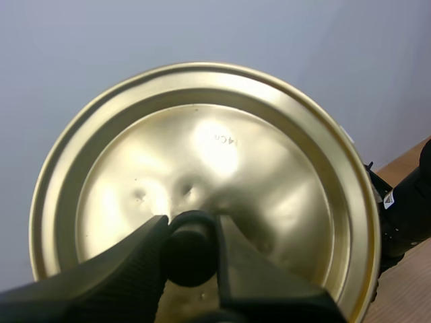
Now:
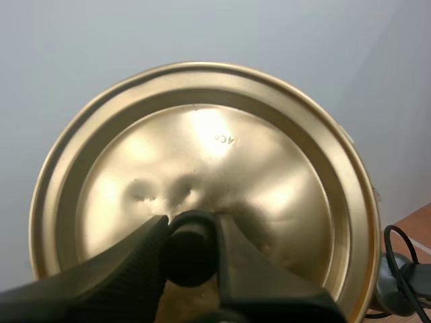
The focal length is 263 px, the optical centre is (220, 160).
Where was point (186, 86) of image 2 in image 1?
moved
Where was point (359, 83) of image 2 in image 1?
[345, 16]
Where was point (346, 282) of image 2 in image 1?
moved
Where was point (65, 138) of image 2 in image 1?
moved
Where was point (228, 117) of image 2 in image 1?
moved
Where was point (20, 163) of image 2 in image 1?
out of view
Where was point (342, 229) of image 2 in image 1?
moved
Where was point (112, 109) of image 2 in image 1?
moved
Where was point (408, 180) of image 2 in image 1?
[387, 131]
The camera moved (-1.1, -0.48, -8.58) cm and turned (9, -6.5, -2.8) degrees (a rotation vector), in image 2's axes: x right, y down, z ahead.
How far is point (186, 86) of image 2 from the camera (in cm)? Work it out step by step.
Same point in image 1: it moved, so can't triangulate
Depth by eye: about 13.5 cm
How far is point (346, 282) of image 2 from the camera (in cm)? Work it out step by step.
Same point in image 1: it moved, so can't triangulate
Depth by eye: about 12.4 cm
